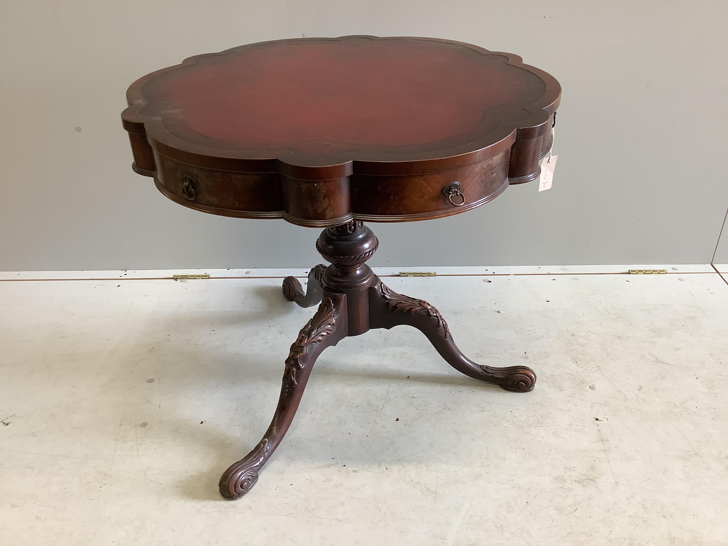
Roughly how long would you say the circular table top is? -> Approx. 0.91 meters
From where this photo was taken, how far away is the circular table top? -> Approx. 1.93 meters
